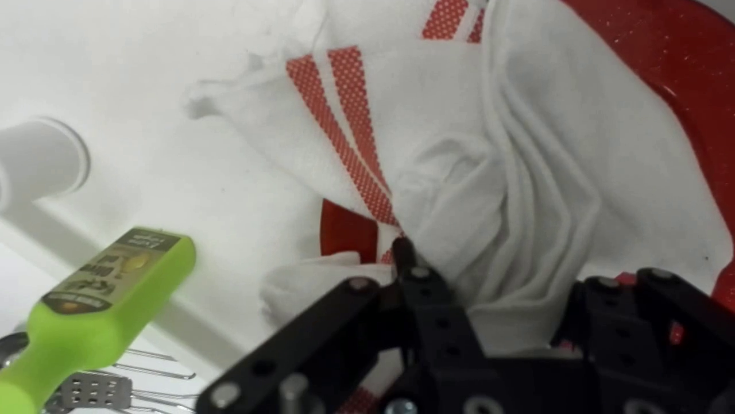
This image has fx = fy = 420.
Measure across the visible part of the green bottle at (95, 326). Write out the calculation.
Physical size ≈ 4.6 cm
Endpoints: (61, 282), (119, 357)
Size in the image = √((119 − 61)² + (357 − 282)²) = 95 px
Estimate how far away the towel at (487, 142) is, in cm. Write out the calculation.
Physical size ≈ 9.1 cm
Endpoints: (410, 238), (584, 23)
Size in the image = √((584 − 410)² + (238 − 23)²) = 277 px
Distance from the camera = focal length × physical size / size in the image = 420 × 9.1 / 277 = 13.8 cm
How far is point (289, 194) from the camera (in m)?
0.244
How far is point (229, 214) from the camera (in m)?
0.251
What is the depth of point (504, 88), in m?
0.133
